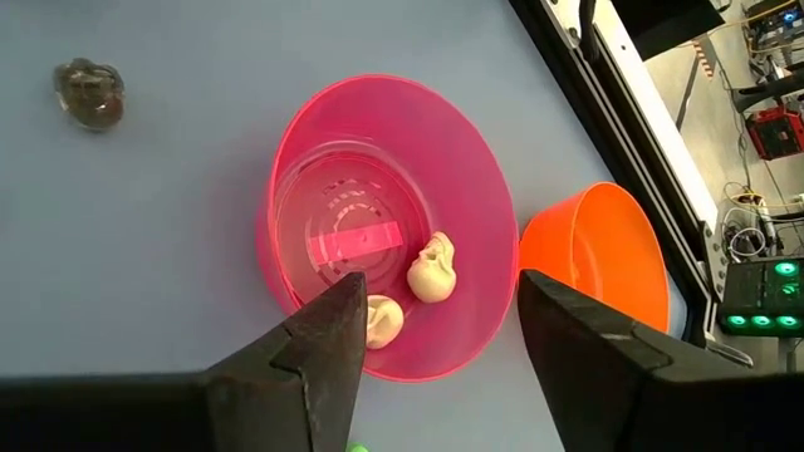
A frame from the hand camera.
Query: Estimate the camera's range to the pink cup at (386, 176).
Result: 20.8 centimetres, roughly.
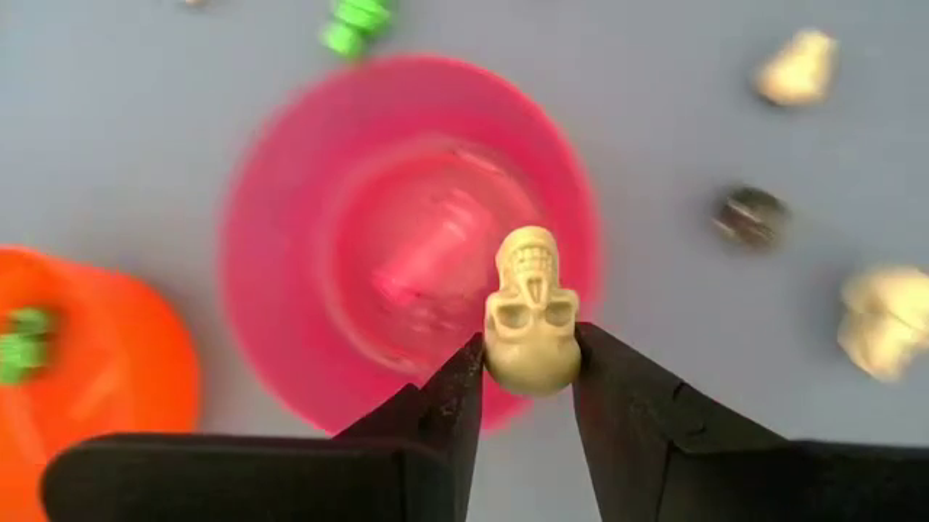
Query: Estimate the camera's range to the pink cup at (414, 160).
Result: 18.5 centimetres, roughly.
